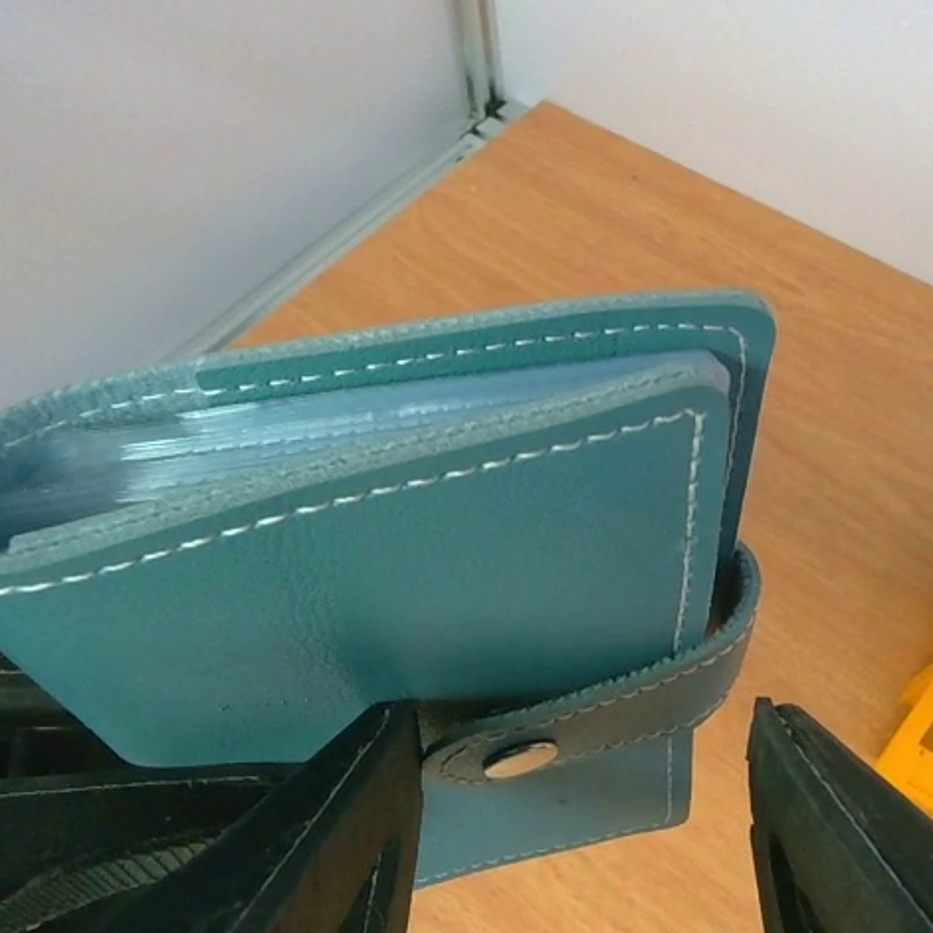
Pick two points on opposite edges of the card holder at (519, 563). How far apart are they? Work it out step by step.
True span ≈ 7.9 cm
Edge pixels: (18, 664), (747, 553)
Apparent span = sqrt((747 - 18)^2 + (664 - 553)^2) = 737 px
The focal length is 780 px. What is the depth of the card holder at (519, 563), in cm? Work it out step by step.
Distance = focal length * true span / apparent span = 780 * 7.9 / 737 = 8.4 cm
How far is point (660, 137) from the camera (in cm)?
66.4
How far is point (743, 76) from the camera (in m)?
0.571
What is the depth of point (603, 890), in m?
0.390
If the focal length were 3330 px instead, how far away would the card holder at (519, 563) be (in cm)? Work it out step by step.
Distance = focal length * true span / apparent span = 3330 * 7.9 / 737 = 35.7 cm
